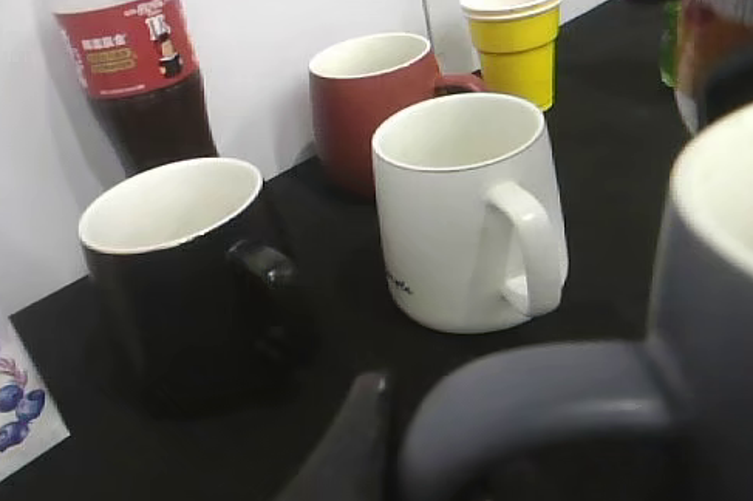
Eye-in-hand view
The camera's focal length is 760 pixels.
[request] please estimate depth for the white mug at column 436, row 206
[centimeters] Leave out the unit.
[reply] 32.8
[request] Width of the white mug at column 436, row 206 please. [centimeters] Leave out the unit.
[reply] 8.3
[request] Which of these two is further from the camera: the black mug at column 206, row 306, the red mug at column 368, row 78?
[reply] red mug
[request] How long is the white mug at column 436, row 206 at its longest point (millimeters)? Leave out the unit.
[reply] 121
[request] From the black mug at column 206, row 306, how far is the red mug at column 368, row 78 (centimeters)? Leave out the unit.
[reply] 19.1
